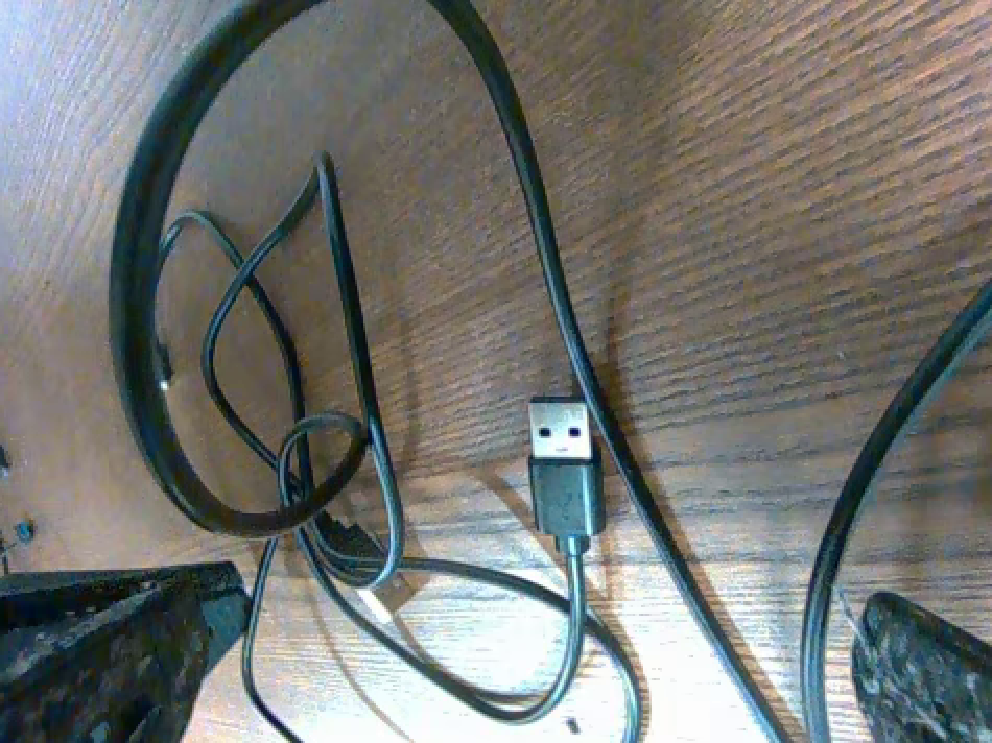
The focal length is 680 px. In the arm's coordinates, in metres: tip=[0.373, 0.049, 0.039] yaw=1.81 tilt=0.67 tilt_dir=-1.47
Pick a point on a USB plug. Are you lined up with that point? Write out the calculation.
USB plug: at (564, 470)
Where the gripper would land if lowered straight down: (692, 487)
Error right in the image ≈ -0.026 m
Error up in the image ≈ -0.002 m
Image right, in the arm's axes = (cos(yaw), sin(yaw)) = (cos(1.81), sin(1.81)) = (-0.237, 0.972)
Image up, in the arm's axes = (-sin(yaw), cos(yaw)) = (-0.972, -0.237)
Move = error right * image right + error up * image up = -0.026 * (-0.237, 0.972) + (-0.002) * (-0.972, -0.237) = (0.008, -0.025) m
Target = tip + move = (0.373, 0.049) + (0.008, -0.025) = (0.381, 0.024) m
Length of the move = sqrt(0.008^2 + (-0.025)^2) = 0.026 m
Lined up (within 0.02 m)? 0.026 >= 0.02, so no
